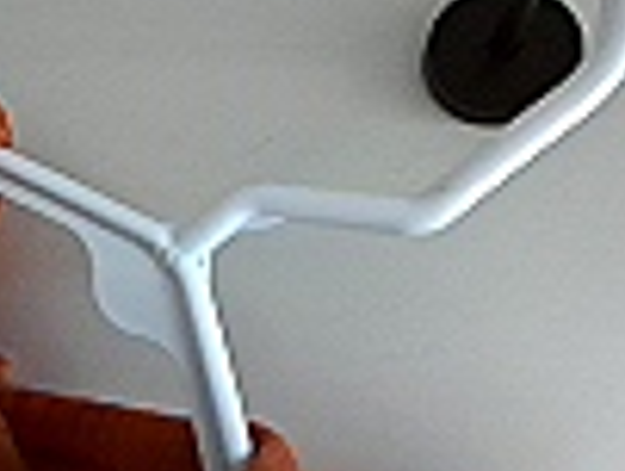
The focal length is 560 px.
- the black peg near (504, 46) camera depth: 17.4 cm.
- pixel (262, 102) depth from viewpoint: 19.0 cm.
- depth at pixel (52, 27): 20.5 cm.
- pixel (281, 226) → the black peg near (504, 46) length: 8.5 cm.
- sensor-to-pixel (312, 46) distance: 19.3 cm.
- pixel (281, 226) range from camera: 17.8 cm.
